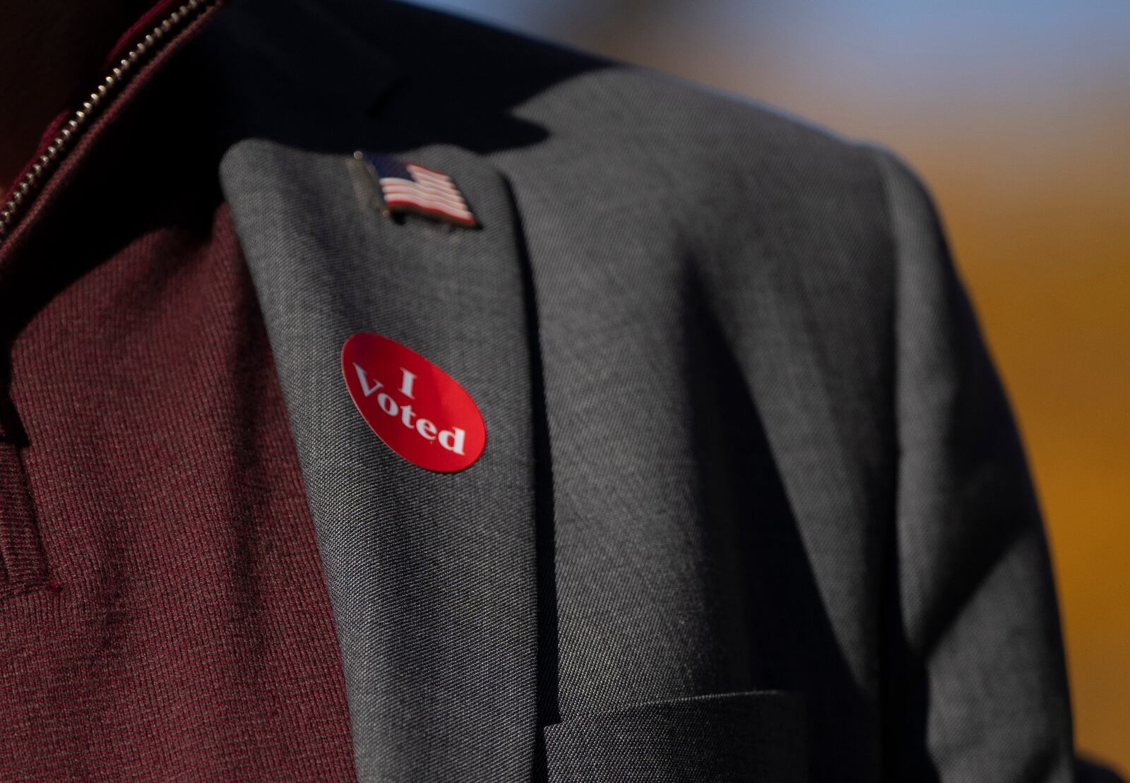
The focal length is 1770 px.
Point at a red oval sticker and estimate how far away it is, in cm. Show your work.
Position in the image: (412, 404)
Edge pixels: (346, 342), (474, 460)
Span in the image = √((474 - 346)² + (460 - 342)²) = 174 px
Physical span ≈ 2.7 cm
Depth = focal length × physical span / span in the image = 1770 × 2.7 / 174 = 27.5 cm
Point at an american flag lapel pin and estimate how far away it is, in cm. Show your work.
Position in the image: (417, 190)
Edge pixels: (354, 156), (478, 223)
Span in the image = √((478 - 354)² + (223 - 156)²) = 141 px
Physical span ≈ 2.4 cm
Depth = focal length × physical span / span in the image = 1770 × 2.4 / 141 = 30.1 cm
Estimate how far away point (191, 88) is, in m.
0.31
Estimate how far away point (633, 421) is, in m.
0.29
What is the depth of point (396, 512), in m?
0.27
